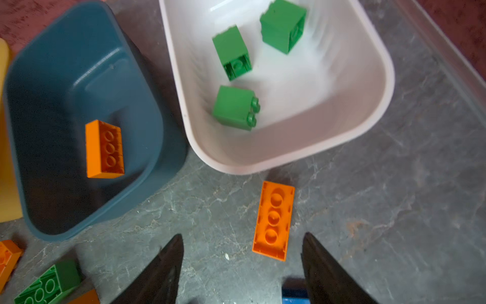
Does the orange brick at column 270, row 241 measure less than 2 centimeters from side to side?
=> Nope.
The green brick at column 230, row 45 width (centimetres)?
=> 3.2 centimeters.
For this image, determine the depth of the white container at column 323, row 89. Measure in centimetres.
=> 19.2 centimeters.
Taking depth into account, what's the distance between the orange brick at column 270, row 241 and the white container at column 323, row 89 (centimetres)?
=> 16.1 centimeters.
